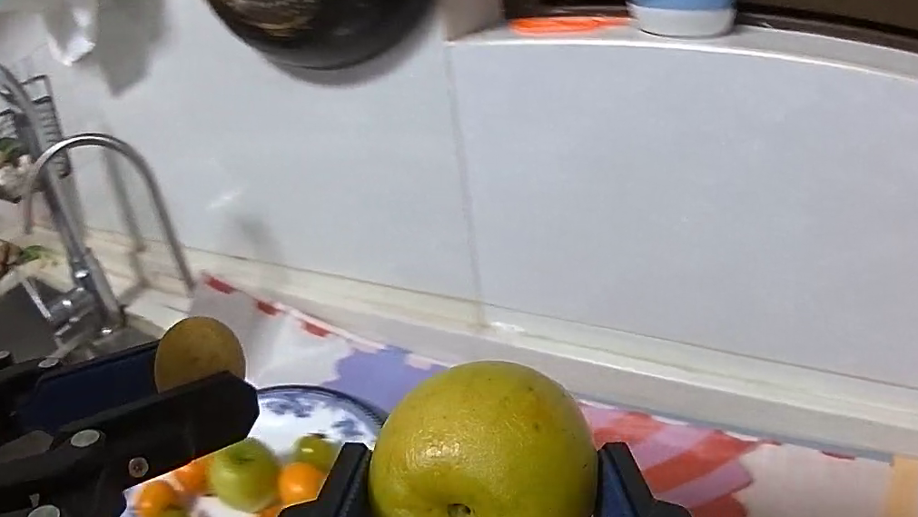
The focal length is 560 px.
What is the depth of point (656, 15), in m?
0.255
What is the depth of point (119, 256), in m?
0.655
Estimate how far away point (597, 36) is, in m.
0.273
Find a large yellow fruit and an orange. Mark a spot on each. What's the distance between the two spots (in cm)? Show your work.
Large yellow fruit: at (483, 468), depth ≈ 9.4 cm
Orange: at (301, 481), depth ≈ 32.2 cm
Gap in the image plane ≈ 13.9 cm
Depth gap = 32.2 − 9.4 = 22.8 cm
Total distance = √(gap in the image plane² + depth gap²) = √(13.9² + 22.8²) = 26.7 cm
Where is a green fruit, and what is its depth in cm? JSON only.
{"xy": [246, 468], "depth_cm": 31.6}
